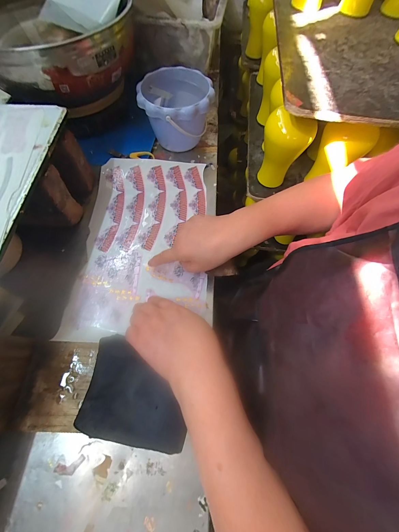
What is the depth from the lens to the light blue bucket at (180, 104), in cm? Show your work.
Opposite edges: (176, 66), (176, 152)
True size across the line of sight ≈ 19.3 cm
Apparent size = 152 - 66 = 86 px
Focal length ≈ 220 px
Distance from the camera = focal length × true size / apparent size = 220 × 19.3 / 86 = 49.4 cm
